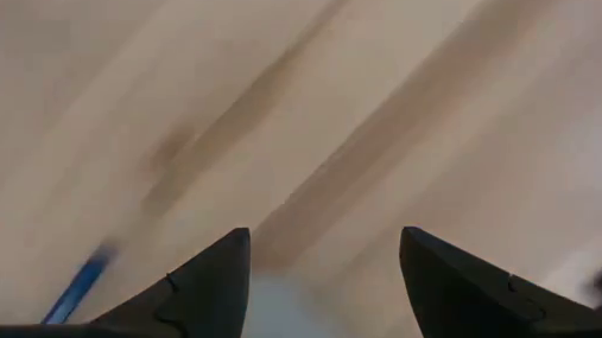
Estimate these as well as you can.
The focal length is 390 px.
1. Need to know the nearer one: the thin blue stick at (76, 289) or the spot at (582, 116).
The thin blue stick at (76, 289)
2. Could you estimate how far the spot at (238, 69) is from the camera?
Around 16.3 cm
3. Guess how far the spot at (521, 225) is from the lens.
Around 21.1 cm
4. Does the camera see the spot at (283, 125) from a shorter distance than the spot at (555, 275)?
Yes
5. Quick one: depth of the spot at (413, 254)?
Around 9.8 cm
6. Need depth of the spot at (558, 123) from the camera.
Around 20.2 cm
